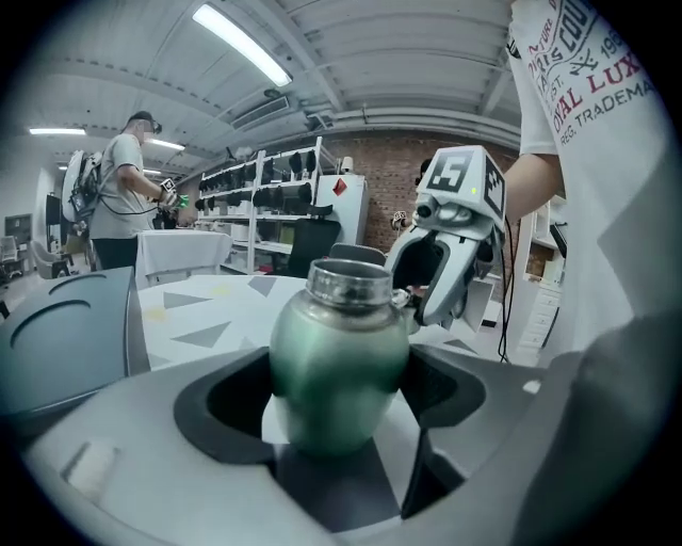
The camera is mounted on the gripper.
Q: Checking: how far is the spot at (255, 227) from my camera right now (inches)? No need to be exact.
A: That's 85 in.
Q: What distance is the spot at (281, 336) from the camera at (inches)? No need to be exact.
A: 3 in from the camera.
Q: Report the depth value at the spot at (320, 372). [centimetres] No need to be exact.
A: Somewhere near 7 cm.
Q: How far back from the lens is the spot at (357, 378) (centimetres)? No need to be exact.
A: About 7 cm from the camera.
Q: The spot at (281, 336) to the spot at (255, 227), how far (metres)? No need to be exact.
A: Estimated: 2.46 m.
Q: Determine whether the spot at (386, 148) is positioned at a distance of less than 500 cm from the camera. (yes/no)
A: Yes
